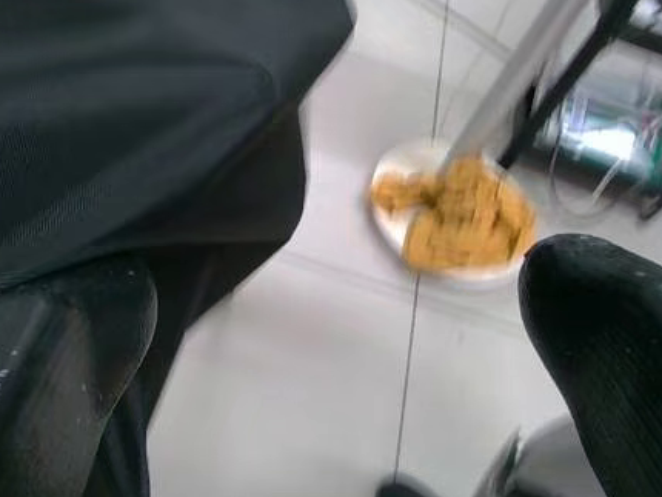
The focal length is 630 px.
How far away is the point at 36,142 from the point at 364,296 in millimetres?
909

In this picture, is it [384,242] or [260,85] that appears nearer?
[260,85]

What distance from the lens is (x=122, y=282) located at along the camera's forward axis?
83 mm

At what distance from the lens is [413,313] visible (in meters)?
1.002

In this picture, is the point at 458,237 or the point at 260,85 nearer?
the point at 260,85

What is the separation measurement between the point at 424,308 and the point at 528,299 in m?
0.919

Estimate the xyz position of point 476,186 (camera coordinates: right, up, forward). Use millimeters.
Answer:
(237, 102, 1049)

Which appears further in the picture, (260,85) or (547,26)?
(547,26)

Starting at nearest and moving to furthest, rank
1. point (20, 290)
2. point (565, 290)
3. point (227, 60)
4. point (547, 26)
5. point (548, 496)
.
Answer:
1. point (20, 290)
2. point (565, 290)
3. point (227, 60)
4. point (548, 496)
5. point (547, 26)

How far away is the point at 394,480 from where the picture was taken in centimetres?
87.1

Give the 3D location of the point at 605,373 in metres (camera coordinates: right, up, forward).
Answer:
(0.034, -0.016, 0.083)

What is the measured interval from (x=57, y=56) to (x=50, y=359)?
78mm

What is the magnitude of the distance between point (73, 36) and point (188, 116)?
0.034 metres

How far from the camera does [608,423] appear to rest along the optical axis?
0.082m

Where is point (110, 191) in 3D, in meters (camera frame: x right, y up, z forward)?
(-0.036, 0.009, 0.101)

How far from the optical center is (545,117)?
1.099 m

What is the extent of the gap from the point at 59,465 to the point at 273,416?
0.837 metres

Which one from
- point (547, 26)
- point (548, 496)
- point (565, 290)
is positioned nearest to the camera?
point (565, 290)

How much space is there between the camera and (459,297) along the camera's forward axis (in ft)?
3.405

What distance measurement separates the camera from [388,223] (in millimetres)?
1033

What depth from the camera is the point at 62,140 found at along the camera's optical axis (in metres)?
0.102

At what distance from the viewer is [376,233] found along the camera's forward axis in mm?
1068

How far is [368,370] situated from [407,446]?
0.385 feet
